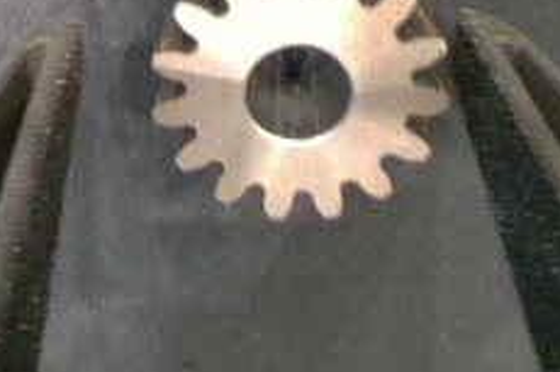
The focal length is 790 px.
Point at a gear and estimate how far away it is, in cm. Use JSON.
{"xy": [298, 103], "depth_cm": 12.4}
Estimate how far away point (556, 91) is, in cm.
10.0
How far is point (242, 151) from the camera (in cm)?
11.4
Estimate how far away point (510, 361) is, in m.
0.156
